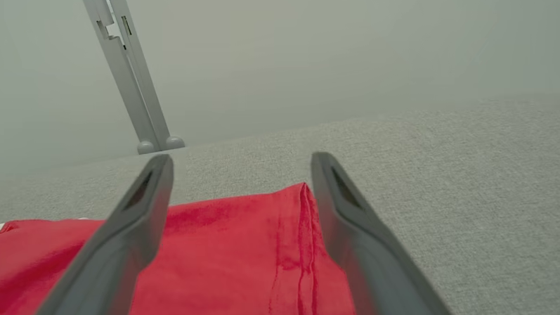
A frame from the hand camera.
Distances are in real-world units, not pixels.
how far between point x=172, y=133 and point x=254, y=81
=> approx 21.5 centimeters
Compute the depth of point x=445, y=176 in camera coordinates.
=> 30.8 centimeters or so.
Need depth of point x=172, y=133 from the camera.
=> Around 72.6 centimeters.
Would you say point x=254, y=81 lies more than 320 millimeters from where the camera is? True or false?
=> true
